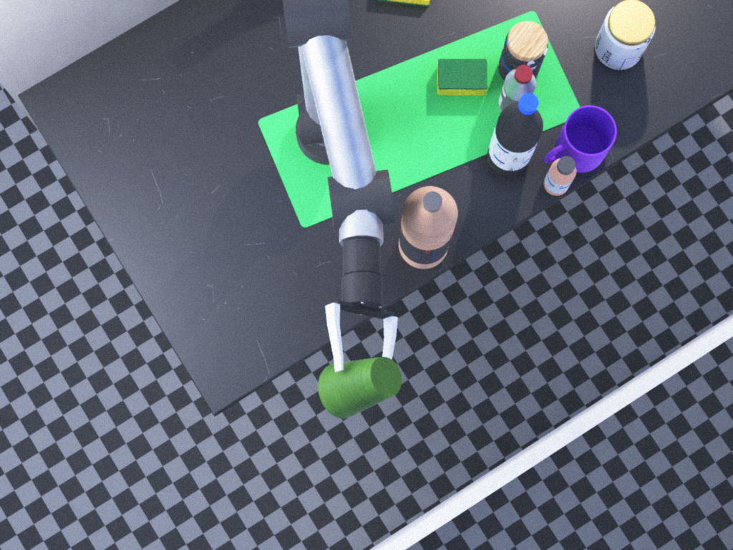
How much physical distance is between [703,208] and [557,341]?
19.04 inches

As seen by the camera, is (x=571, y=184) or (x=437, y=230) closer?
(x=437, y=230)

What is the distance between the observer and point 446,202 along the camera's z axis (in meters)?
2.083

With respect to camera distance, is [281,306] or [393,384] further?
[281,306]

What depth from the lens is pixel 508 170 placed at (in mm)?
2324

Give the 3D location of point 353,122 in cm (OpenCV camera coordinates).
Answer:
(-1.9, -23.1, 201.5)

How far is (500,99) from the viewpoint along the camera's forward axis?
2351 mm

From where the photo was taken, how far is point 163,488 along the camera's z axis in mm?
3062

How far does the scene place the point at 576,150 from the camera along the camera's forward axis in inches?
89.21

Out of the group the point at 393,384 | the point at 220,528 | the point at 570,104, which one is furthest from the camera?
the point at 220,528

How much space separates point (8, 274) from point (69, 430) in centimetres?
40.2

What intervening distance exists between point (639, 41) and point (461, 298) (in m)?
1.011

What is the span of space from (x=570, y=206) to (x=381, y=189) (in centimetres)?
124.6

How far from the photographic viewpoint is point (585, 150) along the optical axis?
2374 mm

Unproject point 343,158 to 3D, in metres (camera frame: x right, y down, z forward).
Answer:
(-0.034, -0.178, 2.027)

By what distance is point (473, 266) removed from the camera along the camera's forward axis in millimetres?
3166

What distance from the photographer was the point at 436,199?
203.9cm

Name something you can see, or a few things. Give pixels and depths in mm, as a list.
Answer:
- jar (625,34): 2284 mm
- bottle (515,137): 2166 mm
